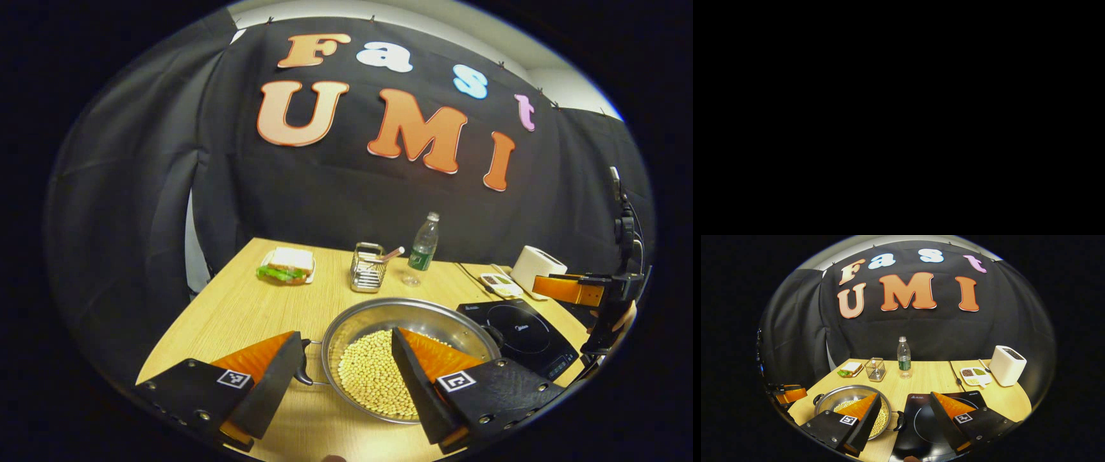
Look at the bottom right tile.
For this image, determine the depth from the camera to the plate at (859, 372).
555 millimetres
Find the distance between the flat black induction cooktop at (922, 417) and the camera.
217 millimetres
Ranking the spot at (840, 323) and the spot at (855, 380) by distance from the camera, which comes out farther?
the spot at (840, 323)
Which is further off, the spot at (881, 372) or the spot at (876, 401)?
the spot at (881, 372)
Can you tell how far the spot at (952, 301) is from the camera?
513 millimetres
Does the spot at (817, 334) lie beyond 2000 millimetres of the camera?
no
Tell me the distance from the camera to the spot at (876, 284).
539 millimetres
